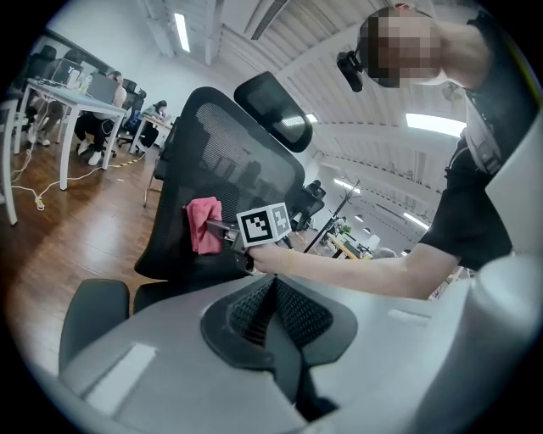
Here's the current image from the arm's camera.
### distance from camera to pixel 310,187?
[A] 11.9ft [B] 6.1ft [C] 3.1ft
B

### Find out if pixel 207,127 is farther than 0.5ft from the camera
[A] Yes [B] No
A

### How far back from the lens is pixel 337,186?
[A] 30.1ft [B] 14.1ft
B

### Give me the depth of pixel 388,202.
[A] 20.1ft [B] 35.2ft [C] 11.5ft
C

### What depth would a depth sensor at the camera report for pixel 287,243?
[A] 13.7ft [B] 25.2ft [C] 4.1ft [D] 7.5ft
D

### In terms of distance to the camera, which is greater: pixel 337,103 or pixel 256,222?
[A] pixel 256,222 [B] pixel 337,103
B

